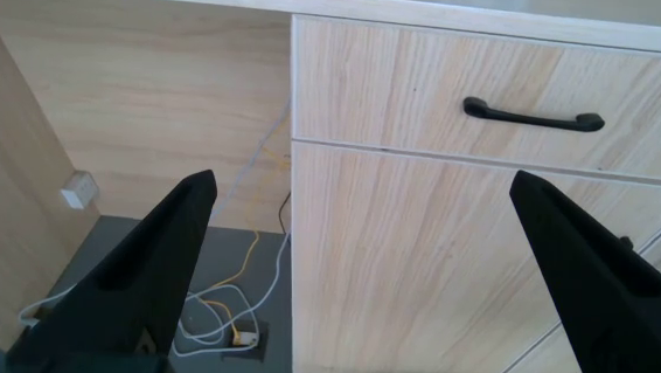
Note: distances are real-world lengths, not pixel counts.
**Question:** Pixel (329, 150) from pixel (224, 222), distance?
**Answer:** About 952 millimetres.

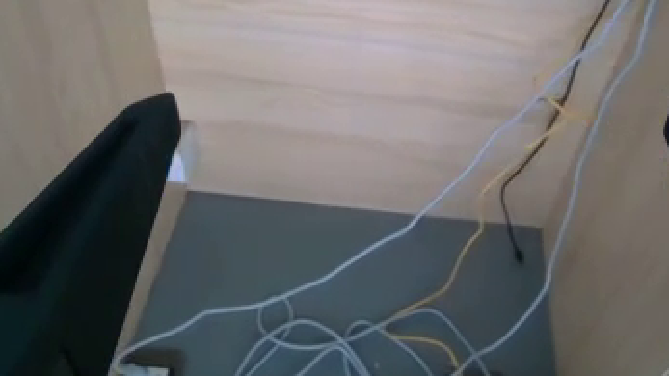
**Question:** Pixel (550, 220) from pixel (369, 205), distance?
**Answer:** About 350 millimetres.

